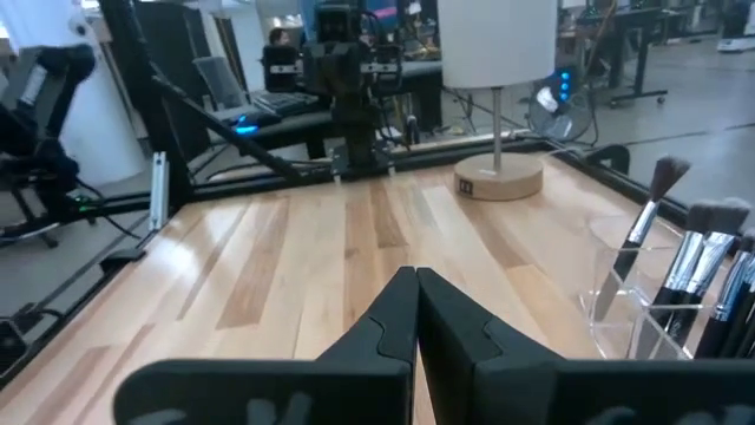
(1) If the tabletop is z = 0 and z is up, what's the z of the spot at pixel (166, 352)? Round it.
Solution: 0 inches.
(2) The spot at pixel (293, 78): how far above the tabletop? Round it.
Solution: 8 inches.
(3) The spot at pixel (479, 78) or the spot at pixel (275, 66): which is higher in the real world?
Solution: The spot at pixel (275, 66).
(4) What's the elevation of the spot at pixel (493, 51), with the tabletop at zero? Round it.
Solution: 8 inches.
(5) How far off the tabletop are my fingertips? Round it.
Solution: 7 inches.
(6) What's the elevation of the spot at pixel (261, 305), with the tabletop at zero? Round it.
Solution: 0 inches.
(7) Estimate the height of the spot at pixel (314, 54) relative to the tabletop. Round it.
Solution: 9 inches.
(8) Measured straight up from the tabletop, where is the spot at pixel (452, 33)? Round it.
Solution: 9 inches.
